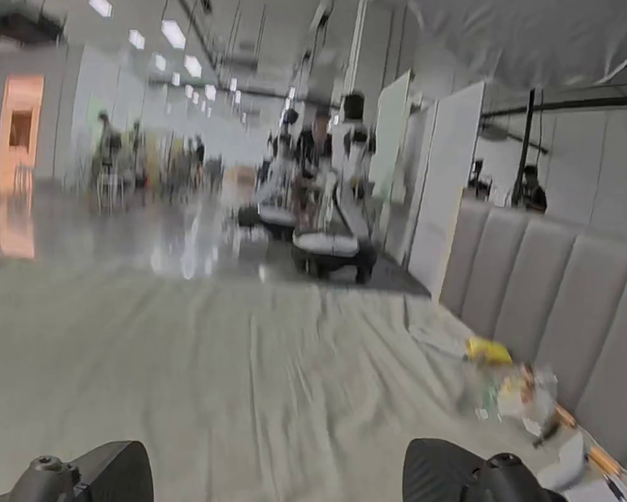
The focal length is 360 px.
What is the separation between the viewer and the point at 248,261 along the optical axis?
325.1 centimetres

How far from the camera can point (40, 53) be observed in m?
4.99

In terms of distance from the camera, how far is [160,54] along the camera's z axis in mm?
6276

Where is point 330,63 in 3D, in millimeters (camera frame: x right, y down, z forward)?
(422, -3886, 6914)

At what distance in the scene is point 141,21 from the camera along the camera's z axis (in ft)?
19.29

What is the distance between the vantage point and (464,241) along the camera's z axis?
1043mm

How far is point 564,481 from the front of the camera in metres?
0.37

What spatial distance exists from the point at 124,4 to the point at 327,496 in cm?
816.2

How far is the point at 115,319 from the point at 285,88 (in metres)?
7.40

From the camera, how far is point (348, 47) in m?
6.50

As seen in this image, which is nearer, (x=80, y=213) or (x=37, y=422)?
(x=37, y=422)

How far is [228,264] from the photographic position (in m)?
3.15

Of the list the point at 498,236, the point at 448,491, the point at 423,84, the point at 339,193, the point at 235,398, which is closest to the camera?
the point at 448,491

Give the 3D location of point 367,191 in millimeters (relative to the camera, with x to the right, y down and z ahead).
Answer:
(503, -556, 3333)

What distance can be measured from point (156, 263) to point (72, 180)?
4.46 m

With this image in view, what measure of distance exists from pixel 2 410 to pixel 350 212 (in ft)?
9.48

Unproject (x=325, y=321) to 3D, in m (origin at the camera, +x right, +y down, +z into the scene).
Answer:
(0.029, 0.168, 0.849)

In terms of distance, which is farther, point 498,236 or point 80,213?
point 80,213

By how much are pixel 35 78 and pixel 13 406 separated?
25.269 feet

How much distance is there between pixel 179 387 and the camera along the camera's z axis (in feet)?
1.60

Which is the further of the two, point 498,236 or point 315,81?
point 315,81

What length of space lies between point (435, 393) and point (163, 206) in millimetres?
5536

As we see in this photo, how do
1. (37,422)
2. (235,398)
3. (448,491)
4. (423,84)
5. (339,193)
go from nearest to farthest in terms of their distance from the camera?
(448,491) < (37,422) < (235,398) < (339,193) < (423,84)
